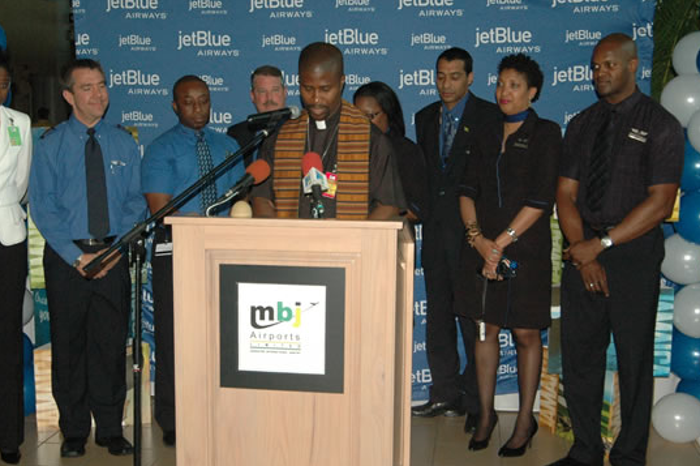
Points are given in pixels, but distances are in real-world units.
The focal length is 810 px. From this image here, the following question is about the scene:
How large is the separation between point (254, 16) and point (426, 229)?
72.2 inches

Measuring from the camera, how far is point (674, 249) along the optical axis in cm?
447

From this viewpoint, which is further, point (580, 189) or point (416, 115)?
point (416, 115)

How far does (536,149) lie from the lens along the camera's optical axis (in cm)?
402

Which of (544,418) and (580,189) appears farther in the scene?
(544,418)

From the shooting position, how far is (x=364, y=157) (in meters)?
3.11

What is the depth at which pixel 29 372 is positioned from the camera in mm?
4978

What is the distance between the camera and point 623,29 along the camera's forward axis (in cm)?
499

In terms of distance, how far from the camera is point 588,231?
12.9 feet

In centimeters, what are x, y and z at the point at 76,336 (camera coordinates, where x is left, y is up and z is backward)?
(143, -54, -419)

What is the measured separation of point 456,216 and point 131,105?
2308mm

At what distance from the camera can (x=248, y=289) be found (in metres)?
2.66

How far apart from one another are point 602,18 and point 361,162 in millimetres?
2638

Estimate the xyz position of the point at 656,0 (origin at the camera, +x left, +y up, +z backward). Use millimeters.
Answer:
(-1868, 1415, -4997)

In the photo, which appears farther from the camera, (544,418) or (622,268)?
(544,418)

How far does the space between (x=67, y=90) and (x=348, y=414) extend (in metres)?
2.40

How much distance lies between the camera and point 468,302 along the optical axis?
425 cm

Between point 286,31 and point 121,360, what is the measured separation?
7.68 feet

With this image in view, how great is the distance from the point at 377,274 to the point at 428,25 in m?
2.97

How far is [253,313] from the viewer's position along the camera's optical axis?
2.66 metres

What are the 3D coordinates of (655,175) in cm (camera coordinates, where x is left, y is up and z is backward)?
(-137, 26, -366)
